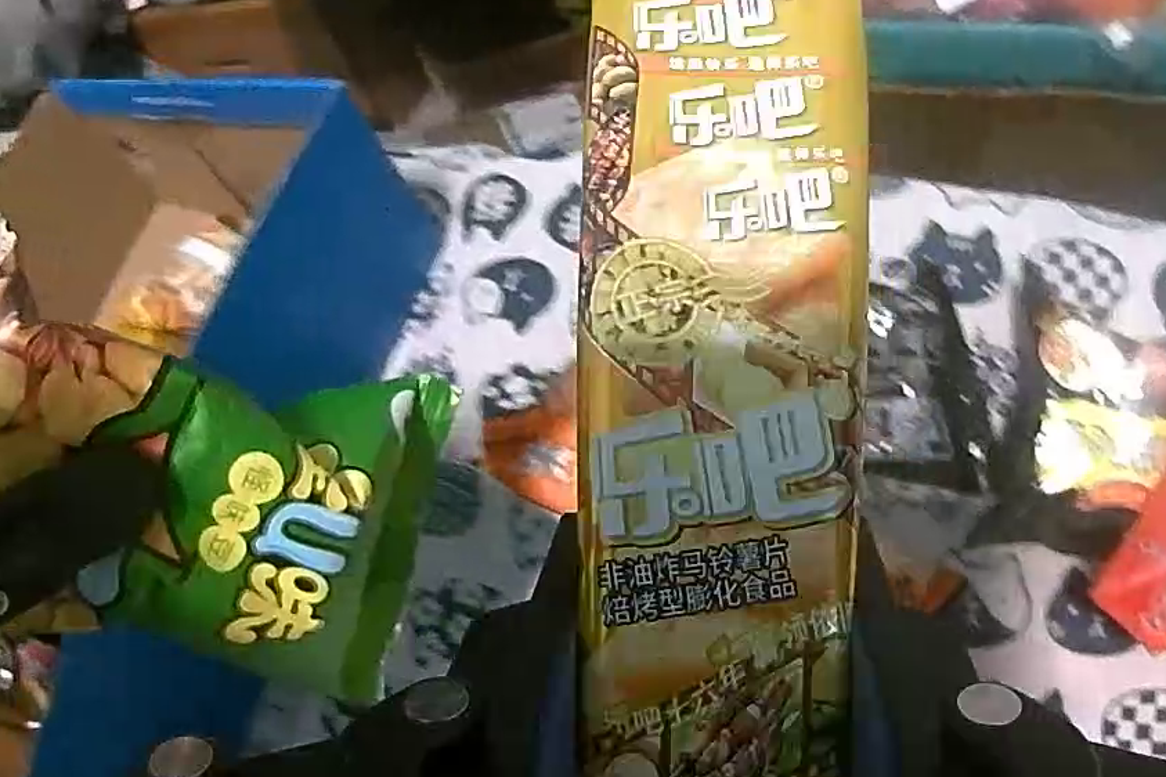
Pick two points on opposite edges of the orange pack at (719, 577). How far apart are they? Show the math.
Physical size ~ 3.1 cm
Edges: (584, 574), (853, 581)
Size in the image = sqrt((853 - 584)**2 + (581 - 574)**2) = 269 px
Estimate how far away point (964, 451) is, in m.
0.292
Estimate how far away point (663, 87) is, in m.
0.113
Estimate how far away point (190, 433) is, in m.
0.127
